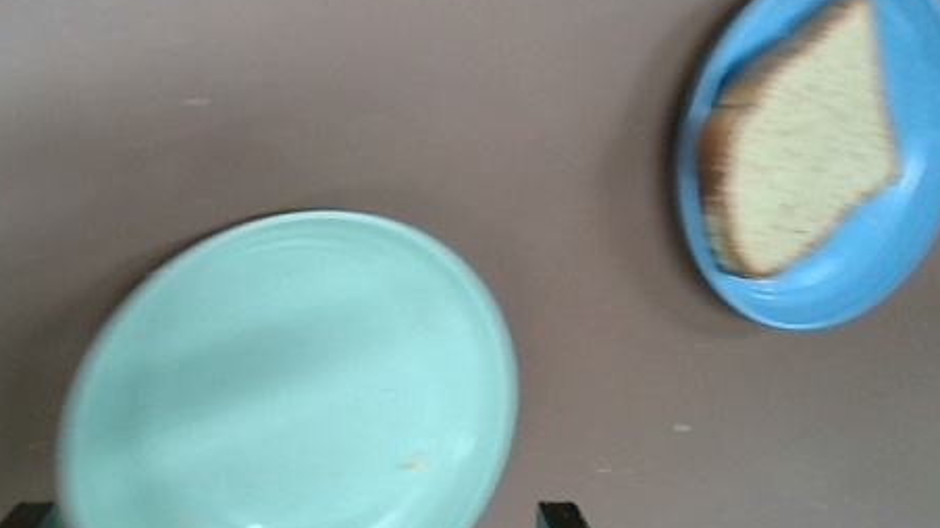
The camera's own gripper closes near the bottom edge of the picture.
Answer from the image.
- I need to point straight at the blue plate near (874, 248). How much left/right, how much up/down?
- Right 30.8 cm; up 1.7 cm.
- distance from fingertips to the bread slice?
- Roughly 33.0 cm.
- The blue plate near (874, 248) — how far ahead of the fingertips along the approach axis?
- Roughly 29.4 cm.
